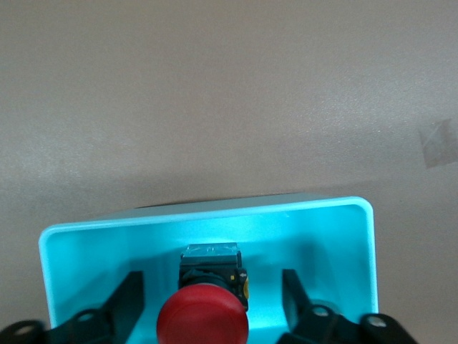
Range to the red button located at (202, 313)? Use centimeters. -> ~10.7 cm
